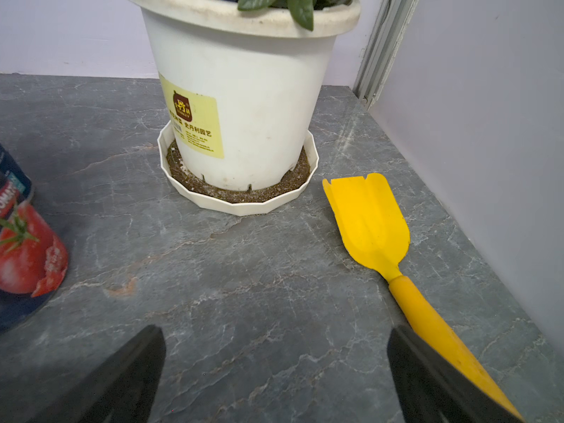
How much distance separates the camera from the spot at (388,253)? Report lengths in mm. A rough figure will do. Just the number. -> 207
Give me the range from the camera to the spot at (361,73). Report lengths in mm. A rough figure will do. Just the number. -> 442
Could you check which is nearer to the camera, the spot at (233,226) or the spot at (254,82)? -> spot at (254,82)
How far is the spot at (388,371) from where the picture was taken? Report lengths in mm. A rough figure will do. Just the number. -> 160
